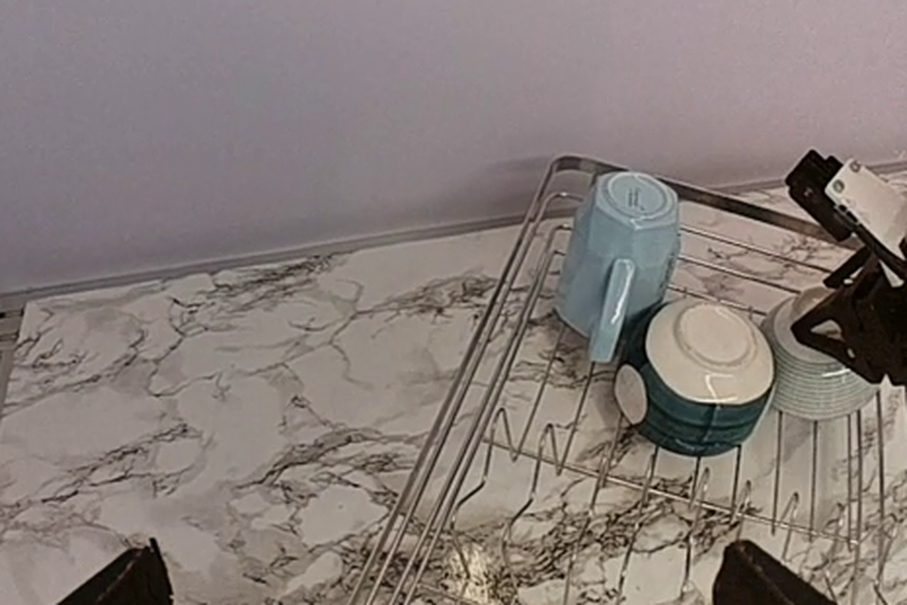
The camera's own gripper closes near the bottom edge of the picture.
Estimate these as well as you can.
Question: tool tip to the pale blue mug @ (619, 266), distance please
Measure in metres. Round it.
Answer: 0.35 m, roughly.

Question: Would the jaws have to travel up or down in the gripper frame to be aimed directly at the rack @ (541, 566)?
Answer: In the gripper's frame, the vertical direction toward the rack @ (541, 566) is down.

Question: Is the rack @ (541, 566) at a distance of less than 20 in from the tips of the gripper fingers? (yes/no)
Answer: yes

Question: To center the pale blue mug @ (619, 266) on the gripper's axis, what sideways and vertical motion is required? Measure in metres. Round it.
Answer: Move 0.12 m to the right and 0.10 m down.

